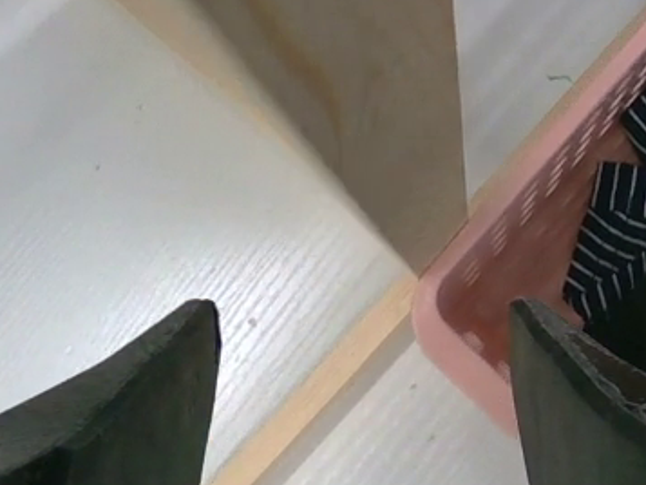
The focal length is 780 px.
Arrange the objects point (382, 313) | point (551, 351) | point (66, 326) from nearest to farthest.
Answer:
1. point (551, 351)
2. point (382, 313)
3. point (66, 326)

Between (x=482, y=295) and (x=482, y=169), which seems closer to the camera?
(x=482, y=295)

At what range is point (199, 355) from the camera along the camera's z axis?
0.427 feet

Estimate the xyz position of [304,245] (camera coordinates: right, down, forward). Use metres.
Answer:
(-0.007, 0.001, 0.323)

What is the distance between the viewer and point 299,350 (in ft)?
1.041

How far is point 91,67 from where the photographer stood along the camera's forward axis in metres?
0.352

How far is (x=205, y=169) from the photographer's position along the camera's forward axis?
1.100ft

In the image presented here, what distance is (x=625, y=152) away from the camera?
0.973 feet

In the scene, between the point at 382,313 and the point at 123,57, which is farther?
the point at 123,57

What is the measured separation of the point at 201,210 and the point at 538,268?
14.0cm

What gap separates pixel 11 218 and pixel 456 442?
0.213 m

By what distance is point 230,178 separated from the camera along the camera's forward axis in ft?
1.090

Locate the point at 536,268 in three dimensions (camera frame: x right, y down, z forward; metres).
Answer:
(0.083, 0.010, 0.299)

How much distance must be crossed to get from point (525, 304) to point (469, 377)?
88 mm

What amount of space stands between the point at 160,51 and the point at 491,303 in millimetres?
180

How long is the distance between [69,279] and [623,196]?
0.229m

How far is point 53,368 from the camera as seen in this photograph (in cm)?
33.7

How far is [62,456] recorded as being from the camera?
0.256ft

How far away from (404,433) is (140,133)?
0.169 metres

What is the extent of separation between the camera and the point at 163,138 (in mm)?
341

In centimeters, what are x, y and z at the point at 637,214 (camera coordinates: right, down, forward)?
(11.8, -1.0, 28.4)

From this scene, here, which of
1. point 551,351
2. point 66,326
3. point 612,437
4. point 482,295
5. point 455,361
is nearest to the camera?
point 612,437

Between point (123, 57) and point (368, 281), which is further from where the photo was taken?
point (123, 57)
